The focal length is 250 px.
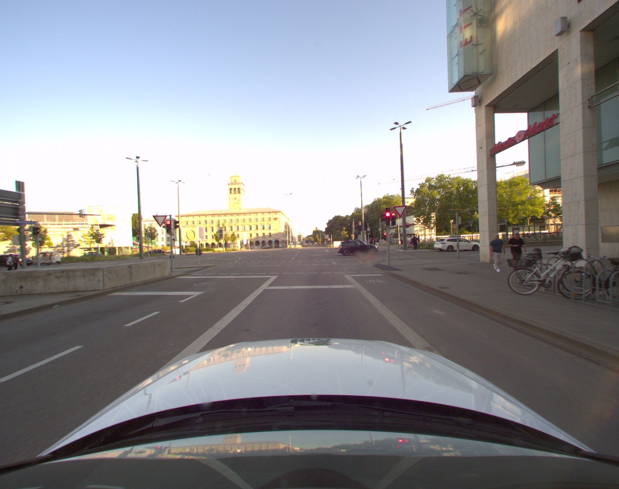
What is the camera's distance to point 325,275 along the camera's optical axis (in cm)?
1208

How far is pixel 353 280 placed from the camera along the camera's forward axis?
34.0ft

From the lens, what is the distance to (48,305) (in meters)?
6.29

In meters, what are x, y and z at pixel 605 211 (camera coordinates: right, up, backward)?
(16.48, 1.81, -13.94)

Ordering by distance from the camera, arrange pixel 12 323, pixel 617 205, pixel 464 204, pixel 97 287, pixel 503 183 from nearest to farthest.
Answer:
pixel 12 323 → pixel 97 287 → pixel 617 205 → pixel 503 183 → pixel 464 204

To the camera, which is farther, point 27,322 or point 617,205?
point 617,205

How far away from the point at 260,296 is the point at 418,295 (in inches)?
185

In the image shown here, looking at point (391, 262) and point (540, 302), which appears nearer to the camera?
point (540, 302)

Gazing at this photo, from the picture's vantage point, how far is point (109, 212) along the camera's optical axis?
66.6 meters

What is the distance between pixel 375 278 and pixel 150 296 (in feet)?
27.4

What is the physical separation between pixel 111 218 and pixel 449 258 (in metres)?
81.1

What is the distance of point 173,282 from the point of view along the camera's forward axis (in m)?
10.6

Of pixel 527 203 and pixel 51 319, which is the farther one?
pixel 527 203

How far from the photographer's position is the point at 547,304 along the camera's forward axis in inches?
218

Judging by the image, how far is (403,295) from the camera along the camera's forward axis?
721 centimetres

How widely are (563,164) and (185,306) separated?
49.2ft

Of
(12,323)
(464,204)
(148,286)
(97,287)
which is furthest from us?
(464,204)

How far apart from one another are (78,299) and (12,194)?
22.4 meters

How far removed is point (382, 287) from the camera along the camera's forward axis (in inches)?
339

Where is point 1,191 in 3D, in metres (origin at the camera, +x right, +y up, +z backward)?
(-24.17, 4.11, -19.23)

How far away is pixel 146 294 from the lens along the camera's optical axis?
794cm

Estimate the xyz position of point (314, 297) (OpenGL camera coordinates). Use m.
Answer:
(0.16, -1.51, -7.14)

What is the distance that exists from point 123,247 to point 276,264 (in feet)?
241
